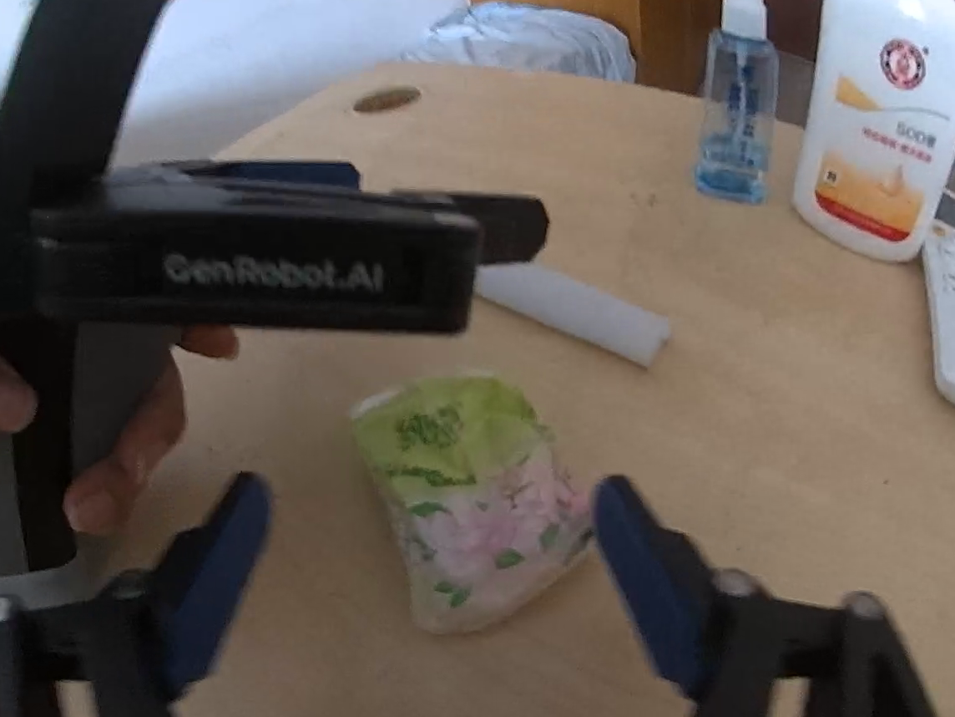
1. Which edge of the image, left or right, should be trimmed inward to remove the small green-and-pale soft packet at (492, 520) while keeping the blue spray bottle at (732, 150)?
Left
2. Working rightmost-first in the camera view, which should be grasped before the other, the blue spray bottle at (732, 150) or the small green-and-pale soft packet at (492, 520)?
The blue spray bottle
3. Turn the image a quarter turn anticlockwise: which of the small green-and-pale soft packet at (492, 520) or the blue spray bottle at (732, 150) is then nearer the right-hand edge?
The small green-and-pale soft packet
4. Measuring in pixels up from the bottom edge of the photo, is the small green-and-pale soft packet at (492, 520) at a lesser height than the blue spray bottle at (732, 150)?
Yes
